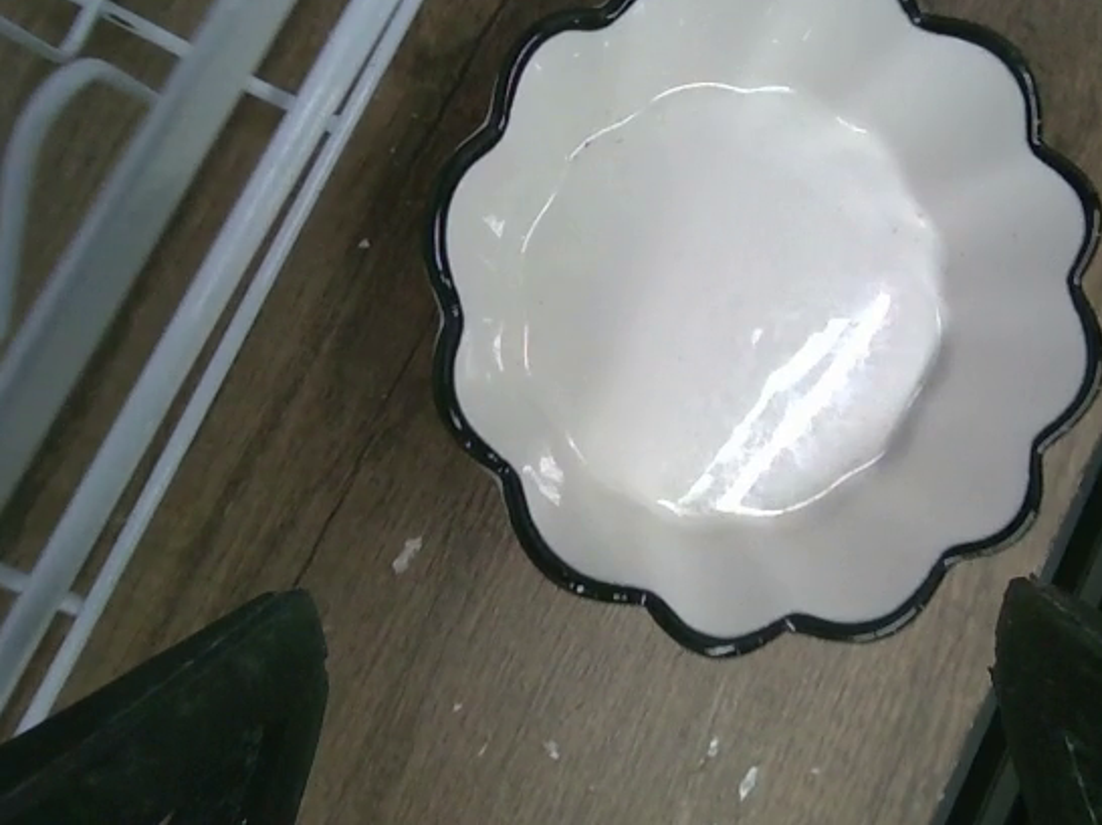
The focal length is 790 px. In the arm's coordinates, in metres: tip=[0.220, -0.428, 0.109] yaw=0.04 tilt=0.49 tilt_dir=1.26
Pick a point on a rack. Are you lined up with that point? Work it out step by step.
Rack: at (47, 349)
Spot straight below the gripper: (597, 523)
Error right in the picture ≈ -0.118 m
Error up in the picture ≈ 0.037 m
Picture right, in the arm's axes = (cos(yaw), sin(yaw)) = (cos(0.04), sin(0.04)) = (0.999, 0.040)
Picture up, in the arm's axes = (-sin(yaw), cos(yaw)) = (-0.040, 0.999)
Move = error right * picture right + error up * picture up = -0.118 * (0.999, 0.040) + 0.037 * (-0.040, 0.999) = (-0.119, 0.032) m
Target = tip + move = (0.220, -0.428) + (-0.119, 0.032) = (0.101, -0.396) m
Distance to move = sqrt((-0.119)^2 + 0.032^2) = 0.123 m
Lined up (within 0.02 m)? 0.123 >= 0.02, so no
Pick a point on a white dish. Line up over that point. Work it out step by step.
White dish: at (759, 249)
Spot straight below the gripper: (597, 523)
Error right in the picture ≈ 0.041 m
Error up in the picture ≈ 0.060 m
Picture right, in the arm's axes = (cos(yaw), sin(yaw)) = (cos(0.04), sin(0.04)) = (0.999, 0.040)
Picture up, in the arm's axes = (-sin(yaw), cos(yaw)) = (-0.040, 0.999)
Move = error right * picture right + error up * picture up = 0.041 * (0.999, 0.040) + 0.060 * (-0.040, 0.999) = (0.039, 0.062) m
Target = tip + move = (0.220, -0.428) + (0.039, 0.062) = (0.259, -0.366) m
Distance to move = sqrt(0.039^2 + 0.062^2) = 0.073 m
Lined up before the move (within 0.02 m)? 0.073 >= 0.02, so no
